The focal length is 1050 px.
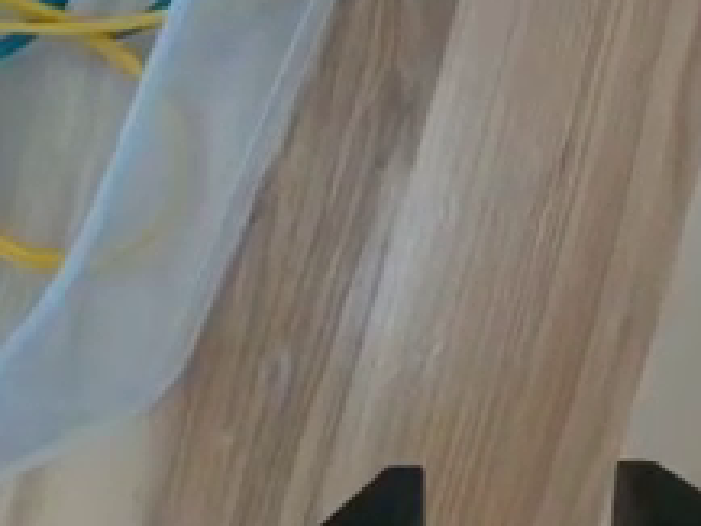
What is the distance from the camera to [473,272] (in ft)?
0.55

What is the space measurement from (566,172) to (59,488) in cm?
10.2

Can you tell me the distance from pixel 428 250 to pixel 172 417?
0.05m

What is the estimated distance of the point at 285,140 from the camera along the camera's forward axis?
6.96 inches

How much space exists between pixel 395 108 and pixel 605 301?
4.6 centimetres

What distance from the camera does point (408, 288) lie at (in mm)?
170

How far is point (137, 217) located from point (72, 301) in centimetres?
1.8

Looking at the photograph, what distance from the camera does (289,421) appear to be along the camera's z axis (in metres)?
0.17

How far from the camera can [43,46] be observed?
18.8cm

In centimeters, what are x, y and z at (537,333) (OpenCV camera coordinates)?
(3.0, 1.1, 16.5)

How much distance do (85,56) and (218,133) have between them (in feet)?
0.09

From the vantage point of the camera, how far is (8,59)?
189 mm

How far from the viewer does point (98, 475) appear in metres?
0.18

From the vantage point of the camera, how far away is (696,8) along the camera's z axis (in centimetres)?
16.2

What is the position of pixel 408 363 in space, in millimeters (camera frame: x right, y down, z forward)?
(10, 16, 170)

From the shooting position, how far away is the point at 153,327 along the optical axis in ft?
0.59

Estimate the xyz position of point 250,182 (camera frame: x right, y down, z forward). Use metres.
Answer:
(-0.016, -0.013, 0.178)
